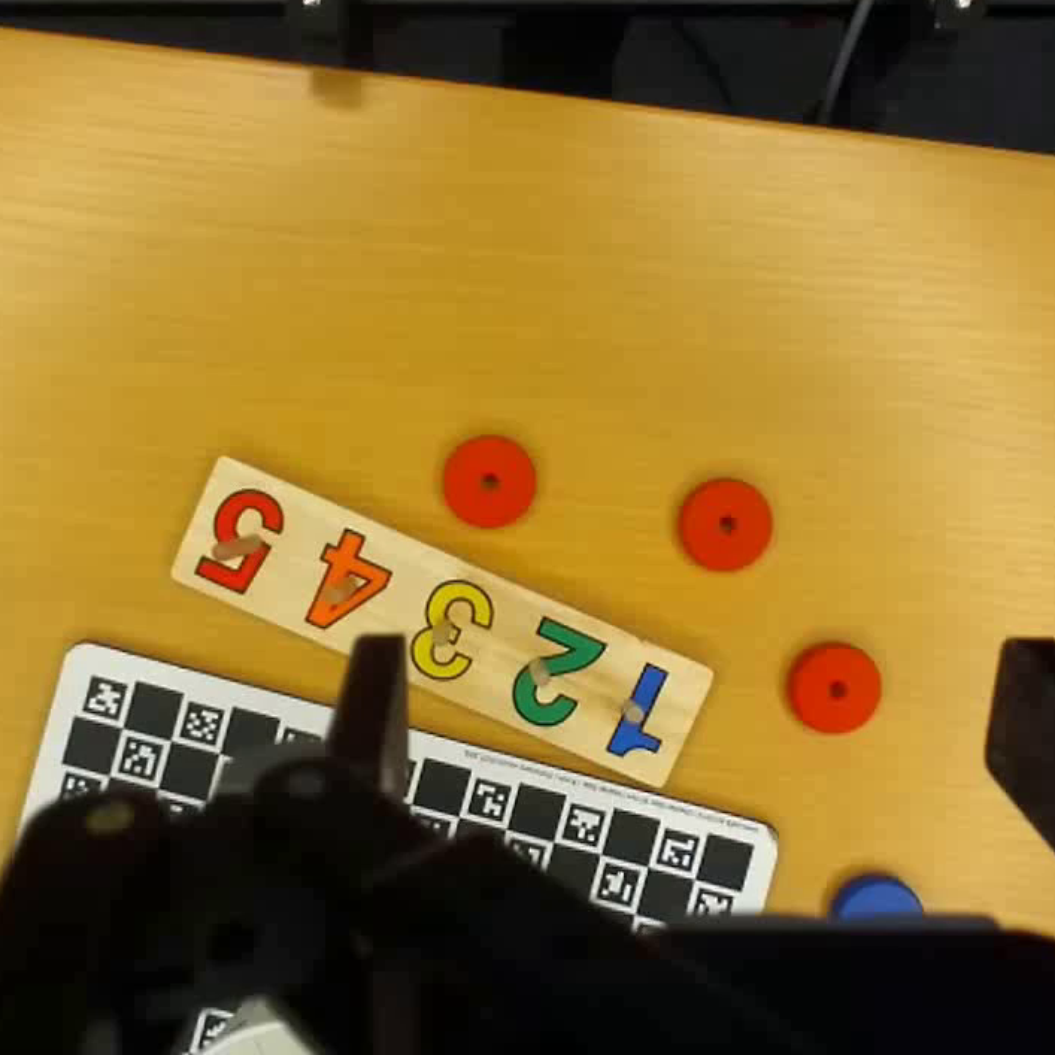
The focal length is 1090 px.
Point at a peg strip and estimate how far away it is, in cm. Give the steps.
Position in the image: (494, 651)
Endpoints: (193, 515), (688, 733)
Apparent size = √((688 - 193)² + (733 - 515)²) = 541 px
True size ≈ 21.8 cm
Distance from the camera = focal length × true size / apparent size = 1090 × 21.8 / 541 = 43.9 cm
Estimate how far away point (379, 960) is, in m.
0.095
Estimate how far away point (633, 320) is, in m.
0.439
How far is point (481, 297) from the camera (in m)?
0.439
